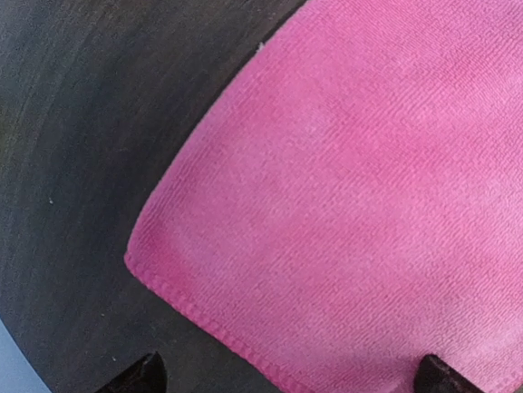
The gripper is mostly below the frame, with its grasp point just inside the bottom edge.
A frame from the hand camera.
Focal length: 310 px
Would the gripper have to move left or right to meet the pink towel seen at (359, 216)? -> I'd say right.
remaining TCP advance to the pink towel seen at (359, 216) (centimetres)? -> About 1.8 centimetres, forward only.
